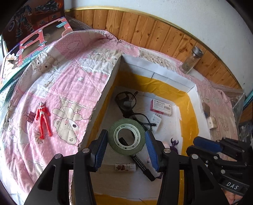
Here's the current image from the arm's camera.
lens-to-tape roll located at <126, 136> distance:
0.231 m
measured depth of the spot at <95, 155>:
0.071 m
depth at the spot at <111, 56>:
0.398 m
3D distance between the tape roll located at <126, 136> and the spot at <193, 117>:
0.184 m
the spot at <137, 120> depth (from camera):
0.245 m
